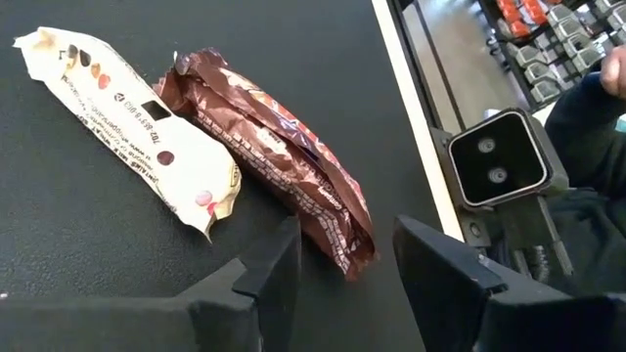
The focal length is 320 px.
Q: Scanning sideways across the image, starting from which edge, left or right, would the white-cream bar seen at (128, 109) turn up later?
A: Right.
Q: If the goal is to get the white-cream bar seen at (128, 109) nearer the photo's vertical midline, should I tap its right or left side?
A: Left.
